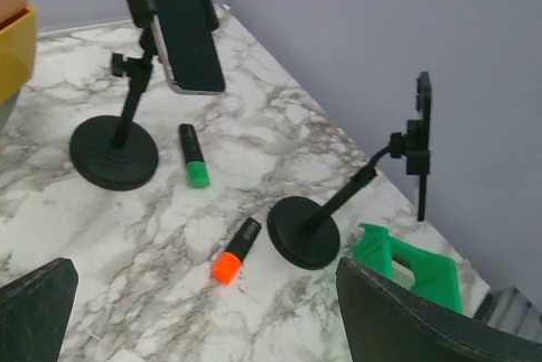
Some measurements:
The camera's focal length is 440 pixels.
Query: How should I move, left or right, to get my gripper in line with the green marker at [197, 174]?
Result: left
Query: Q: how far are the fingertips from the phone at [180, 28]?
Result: 29 centimetres
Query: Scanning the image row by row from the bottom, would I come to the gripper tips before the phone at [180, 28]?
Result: yes
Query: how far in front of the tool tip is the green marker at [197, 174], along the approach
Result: 33 centimetres
